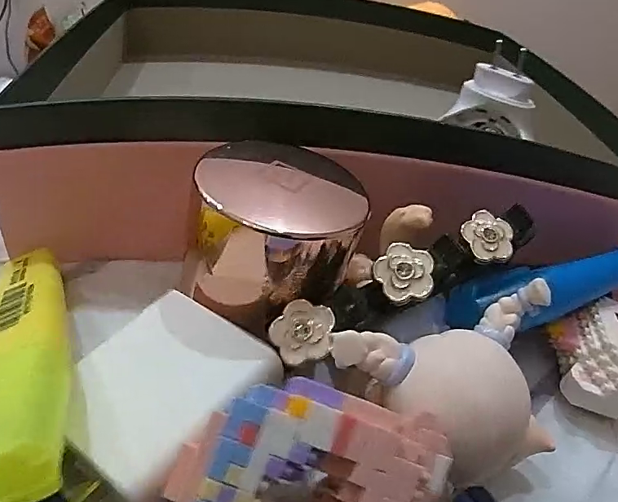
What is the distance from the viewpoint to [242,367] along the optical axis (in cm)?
11.4

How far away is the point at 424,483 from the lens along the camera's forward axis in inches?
3.38

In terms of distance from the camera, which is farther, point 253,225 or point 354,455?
point 253,225

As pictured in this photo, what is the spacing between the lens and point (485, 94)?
0.229 m

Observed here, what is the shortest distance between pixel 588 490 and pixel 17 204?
20.1 cm

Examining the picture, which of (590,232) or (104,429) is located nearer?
(104,429)

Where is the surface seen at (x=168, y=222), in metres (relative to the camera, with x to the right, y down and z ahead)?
(-0.045, -0.010, 0.159)

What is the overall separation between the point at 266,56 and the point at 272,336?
284mm

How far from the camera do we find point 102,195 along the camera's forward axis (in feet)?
0.489

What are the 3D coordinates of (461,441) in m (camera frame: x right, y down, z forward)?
(0.035, 0.041, 0.103)

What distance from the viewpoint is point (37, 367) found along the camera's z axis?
0.092 metres

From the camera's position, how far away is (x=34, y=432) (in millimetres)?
78

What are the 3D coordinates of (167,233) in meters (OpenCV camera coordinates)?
(-0.046, -0.007, 0.161)

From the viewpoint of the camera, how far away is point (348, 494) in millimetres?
84

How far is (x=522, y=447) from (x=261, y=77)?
275 mm

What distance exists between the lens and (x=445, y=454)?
95 mm

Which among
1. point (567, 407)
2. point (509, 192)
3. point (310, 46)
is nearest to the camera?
point (567, 407)

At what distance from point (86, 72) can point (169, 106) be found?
0.432 feet

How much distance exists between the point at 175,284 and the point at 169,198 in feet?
0.093

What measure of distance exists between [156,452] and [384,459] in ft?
0.152

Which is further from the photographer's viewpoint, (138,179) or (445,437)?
(138,179)

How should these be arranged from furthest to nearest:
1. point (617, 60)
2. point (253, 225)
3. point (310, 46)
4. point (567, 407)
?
point (617, 60)
point (310, 46)
point (567, 407)
point (253, 225)

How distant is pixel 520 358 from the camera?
16.0 centimetres
